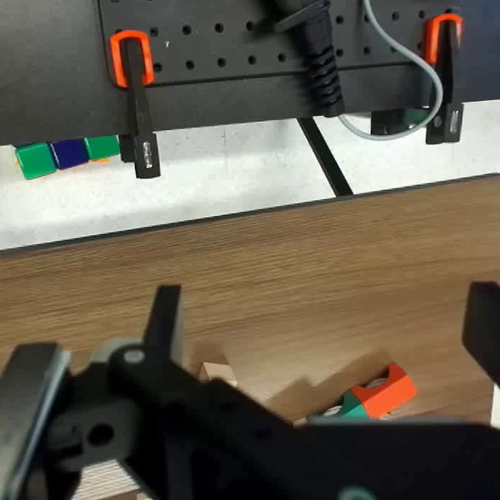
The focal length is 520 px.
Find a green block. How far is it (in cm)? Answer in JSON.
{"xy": [45, 166], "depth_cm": 104.3}
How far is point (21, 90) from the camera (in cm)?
40.9
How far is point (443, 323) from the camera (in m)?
0.597
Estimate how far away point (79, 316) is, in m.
0.486
